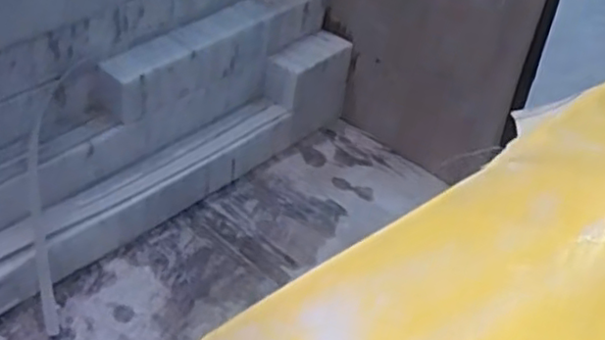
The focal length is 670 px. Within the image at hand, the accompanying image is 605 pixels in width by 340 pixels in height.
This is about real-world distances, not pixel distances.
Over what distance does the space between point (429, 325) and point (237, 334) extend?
18.6cm

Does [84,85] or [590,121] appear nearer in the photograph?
[590,121]

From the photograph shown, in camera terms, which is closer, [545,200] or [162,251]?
[545,200]

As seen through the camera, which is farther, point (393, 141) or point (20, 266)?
point (393, 141)

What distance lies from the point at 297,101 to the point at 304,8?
0.23 meters

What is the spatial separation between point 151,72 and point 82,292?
48.5 cm

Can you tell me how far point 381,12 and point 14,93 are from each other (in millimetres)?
843

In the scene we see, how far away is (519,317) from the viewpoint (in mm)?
660

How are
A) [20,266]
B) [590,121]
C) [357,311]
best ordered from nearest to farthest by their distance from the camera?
[357,311], [590,121], [20,266]

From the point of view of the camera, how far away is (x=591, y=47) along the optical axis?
7.254 ft

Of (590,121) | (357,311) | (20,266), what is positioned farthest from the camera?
(20,266)

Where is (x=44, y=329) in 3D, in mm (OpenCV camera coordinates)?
(-507, 314, 1301)

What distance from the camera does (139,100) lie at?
4.771 ft

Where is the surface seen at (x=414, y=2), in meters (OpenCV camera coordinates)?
(0.249, -0.376, 1.523)

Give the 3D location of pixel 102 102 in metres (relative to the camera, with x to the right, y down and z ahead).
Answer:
(-0.454, -0.153, 1.510)

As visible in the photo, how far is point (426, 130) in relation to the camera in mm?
1552

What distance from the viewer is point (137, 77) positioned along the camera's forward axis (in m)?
1.41

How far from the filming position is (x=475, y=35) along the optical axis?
4.614ft

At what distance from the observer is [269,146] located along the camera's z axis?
1643 mm

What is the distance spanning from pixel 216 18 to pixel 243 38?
0.281ft

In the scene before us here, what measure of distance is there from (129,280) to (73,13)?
56.5 cm

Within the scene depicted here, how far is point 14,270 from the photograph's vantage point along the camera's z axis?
132.3cm

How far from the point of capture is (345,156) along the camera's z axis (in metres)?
1.68
